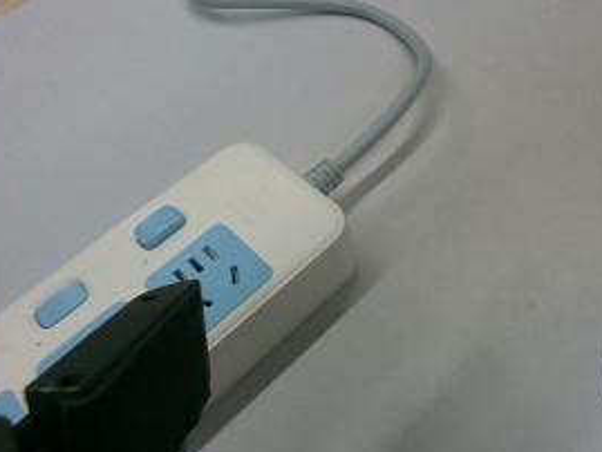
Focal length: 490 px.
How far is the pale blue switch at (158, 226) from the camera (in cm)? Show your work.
Physical size ≈ 1.8 cm
Edges: (139, 242), (179, 210)
Size in the image = sqrt((179 - 139)^2 + (242 - 210)^2) = 51 px
Distance from the camera = focal length * physical size / size in the image = 490 * 1.8 / 51 = 17.3 cm
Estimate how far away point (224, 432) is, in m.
0.17
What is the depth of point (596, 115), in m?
0.22
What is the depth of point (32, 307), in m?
0.17
